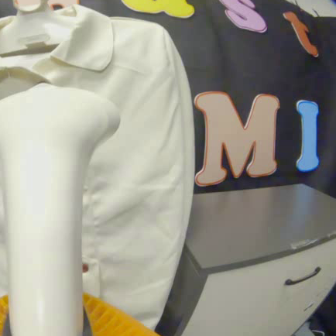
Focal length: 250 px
| camera-to-point at 231,219 distance | 502mm |
| camera range to the cream long-sleeved shirt @ 137,159 | 327mm |
| depth reading for the point at 105,334 | 83mm |
| distance camera to the point at 116,268 | 326mm |
| which farther the point at 230,234 vs the point at 9,63 | the point at 230,234 |
| the point at 184,76 camera depth | 369mm |
| dist the cream long-sleeved shirt @ 137,159 to the point at 95,268 | 179mm |
